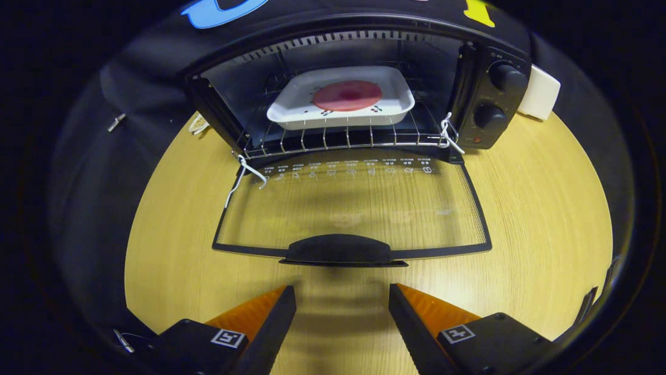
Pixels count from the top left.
<question>Tell me if the black toaster oven at pixel (484,96) is nearer to the camera than 10 centimeters.</question>
<answer>no</answer>
<question>Checking: how far is the white rectangular dish at pixel (294,108) from my camera right now? Use a full sentence.</question>
<answer>In camera coordinates, the white rectangular dish at pixel (294,108) has a depth of 20.0 centimeters.</answer>
<question>Farther one, pixel (186,172) or pixel (366,99)? Use a full sentence.</question>
<answer>For pixel (186,172) versus pixel (366,99), the deeper object is pixel (186,172).</answer>
<question>From the black toaster oven at pixel (484,96), how far is the white rectangular dish at pixel (294,108)? Use a full sentence.</question>
<answer>A straight line from the black toaster oven at pixel (484,96) to the white rectangular dish at pixel (294,108) would be 19.4 centimeters long.</answer>
<question>Give the depth of pixel (402,263) relative to the camera. Use a full sentence.</question>
<answer>Pixel (402,263) appears at a camera distance of 17.7 centimeters.</answer>
<question>Of pixel (321,163) and pixel (277,250), which lies nearer to the camera? Use a full sentence.</question>
<answer>Comparing pixel (321,163) and pixel (277,250), the smaller distance from the camera belongs to pixel (277,250).</answer>
<question>Where along the depth axis is pixel (485,194), counting from the camera? Use a full sentence.</question>
<answer>The z-distance from the camera to pixel (485,194) is 20.1 centimeters.</answer>
<question>Tell me how far into the scene pixel (500,266) sits, measured from the camera. Use a full sentence.</question>
<answer>Looking through the camera, pixel (500,266) is about 15.0 centimeters away.</answer>
